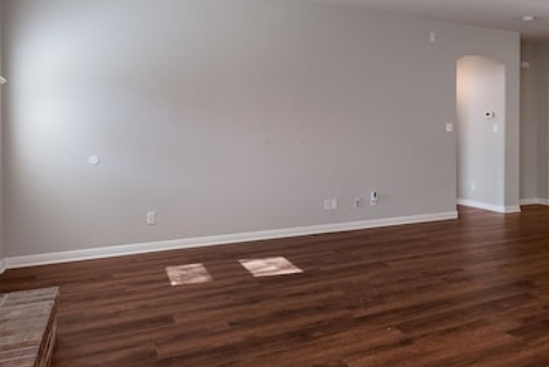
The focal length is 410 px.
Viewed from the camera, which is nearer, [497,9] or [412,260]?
[412,260]

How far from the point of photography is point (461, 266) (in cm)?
381

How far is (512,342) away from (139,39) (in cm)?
396

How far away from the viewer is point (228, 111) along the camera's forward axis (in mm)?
4493

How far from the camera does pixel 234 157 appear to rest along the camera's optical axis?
4586 mm

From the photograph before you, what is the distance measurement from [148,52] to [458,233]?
408cm

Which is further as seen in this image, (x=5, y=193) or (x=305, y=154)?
(x=305, y=154)

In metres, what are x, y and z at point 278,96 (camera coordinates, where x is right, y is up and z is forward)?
(0.05, 1.02, 4.71)

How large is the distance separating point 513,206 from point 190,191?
16.3 feet

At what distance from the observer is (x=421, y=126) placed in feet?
18.2

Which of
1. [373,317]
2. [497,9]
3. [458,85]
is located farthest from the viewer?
[458,85]

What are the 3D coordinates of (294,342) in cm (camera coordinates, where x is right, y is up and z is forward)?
(13, -92, 254)

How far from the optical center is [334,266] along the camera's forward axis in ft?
12.7

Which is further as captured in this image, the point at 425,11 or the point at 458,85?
the point at 458,85

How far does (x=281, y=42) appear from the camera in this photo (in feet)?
15.3

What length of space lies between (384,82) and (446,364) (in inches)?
150

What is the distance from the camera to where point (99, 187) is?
4137mm

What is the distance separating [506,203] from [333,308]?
4595 mm

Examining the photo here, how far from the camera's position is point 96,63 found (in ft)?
13.0

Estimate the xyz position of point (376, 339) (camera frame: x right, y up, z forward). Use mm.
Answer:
(617, -915, 2544)

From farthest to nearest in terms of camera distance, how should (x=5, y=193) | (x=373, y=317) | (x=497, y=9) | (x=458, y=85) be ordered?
(x=458, y=85) > (x=497, y=9) > (x=5, y=193) > (x=373, y=317)

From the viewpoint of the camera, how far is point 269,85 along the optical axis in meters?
4.65

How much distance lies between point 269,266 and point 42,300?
1.91m
